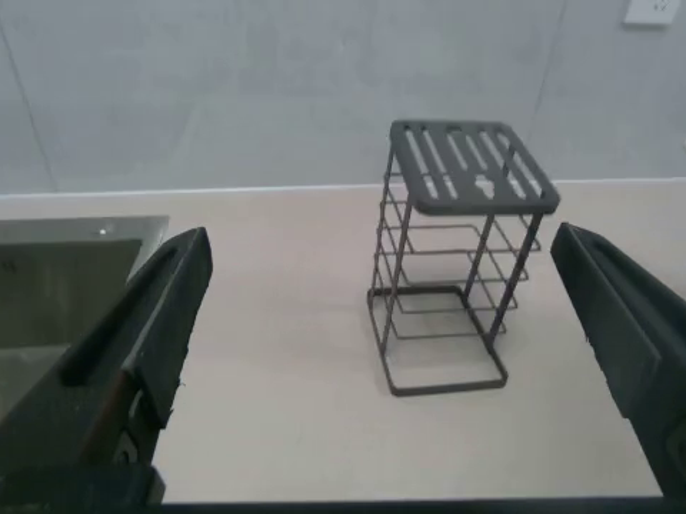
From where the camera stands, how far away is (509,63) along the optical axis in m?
0.74

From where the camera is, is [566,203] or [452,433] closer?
[452,433]

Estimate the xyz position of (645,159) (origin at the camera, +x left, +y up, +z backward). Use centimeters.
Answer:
(-58.7, 19.0, -88.5)

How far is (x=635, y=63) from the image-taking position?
2.528 feet

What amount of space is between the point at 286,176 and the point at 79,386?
0.73 meters

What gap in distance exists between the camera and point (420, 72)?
724 mm

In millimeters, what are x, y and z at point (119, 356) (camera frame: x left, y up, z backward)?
(40, -18, -83)

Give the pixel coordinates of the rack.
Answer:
(458,257)

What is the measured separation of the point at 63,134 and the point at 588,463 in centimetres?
78.6

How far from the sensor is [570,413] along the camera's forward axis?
1.422 ft

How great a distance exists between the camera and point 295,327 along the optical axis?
1.672 feet

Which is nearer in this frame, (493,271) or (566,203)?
(493,271)

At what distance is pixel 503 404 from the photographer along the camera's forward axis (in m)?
0.44

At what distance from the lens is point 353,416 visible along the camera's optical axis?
419 millimetres

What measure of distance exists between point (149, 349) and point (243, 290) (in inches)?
18.88

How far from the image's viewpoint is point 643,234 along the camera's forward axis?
73.8 cm

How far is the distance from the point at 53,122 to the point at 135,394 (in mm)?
748
